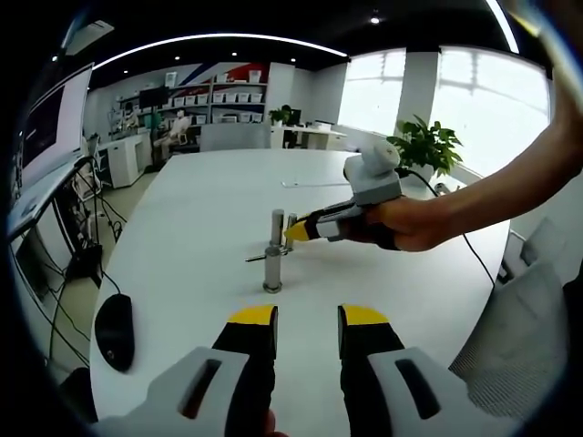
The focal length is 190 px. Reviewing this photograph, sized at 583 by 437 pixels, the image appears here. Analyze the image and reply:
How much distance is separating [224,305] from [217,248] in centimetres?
11.7

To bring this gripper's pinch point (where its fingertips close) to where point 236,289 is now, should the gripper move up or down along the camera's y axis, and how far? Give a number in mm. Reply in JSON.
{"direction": "down", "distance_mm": 33}

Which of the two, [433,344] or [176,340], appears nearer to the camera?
[176,340]

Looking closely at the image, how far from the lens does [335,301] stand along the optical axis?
0.794ft

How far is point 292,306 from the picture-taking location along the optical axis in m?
0.228

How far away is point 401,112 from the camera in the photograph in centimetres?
243.3

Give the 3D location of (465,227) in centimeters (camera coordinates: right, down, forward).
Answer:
(20.5, 0.6, 18.2)

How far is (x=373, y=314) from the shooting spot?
90mm

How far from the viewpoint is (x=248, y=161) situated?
2.563 feet

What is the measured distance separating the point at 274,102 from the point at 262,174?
5.002 m

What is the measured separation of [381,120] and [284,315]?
3.664 m

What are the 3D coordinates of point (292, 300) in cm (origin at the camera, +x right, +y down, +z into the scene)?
(-1.6, 10.3, 23.7)

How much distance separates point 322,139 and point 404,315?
3.490 meters

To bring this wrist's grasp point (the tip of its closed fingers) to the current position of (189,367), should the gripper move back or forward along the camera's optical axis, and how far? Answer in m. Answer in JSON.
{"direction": "back", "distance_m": 0.072}

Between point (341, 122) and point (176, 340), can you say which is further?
point (341, 122)

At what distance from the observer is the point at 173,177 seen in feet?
1.802

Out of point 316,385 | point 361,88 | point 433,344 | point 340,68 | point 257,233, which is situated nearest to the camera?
point 316,385

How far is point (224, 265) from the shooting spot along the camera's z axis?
0.270m

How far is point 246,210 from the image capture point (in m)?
0.419

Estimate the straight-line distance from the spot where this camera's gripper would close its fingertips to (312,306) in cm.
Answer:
12.8

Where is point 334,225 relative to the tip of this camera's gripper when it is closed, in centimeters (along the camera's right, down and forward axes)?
(3.4, -5.5, 12.8)

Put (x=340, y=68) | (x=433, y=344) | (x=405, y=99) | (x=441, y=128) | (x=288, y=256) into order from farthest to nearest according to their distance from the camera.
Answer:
(x=340, y=68), (x=405, y=99), (x=441, y=128), (x=288, y=256), (x=433, y=344)

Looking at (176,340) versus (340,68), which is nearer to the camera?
(176,340)

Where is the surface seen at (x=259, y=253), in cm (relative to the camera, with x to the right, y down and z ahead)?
(-7.5, 5.1, 30.6)

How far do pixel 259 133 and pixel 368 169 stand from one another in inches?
40.43

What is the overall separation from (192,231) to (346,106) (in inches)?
174.85

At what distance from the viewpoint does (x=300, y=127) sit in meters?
3.138
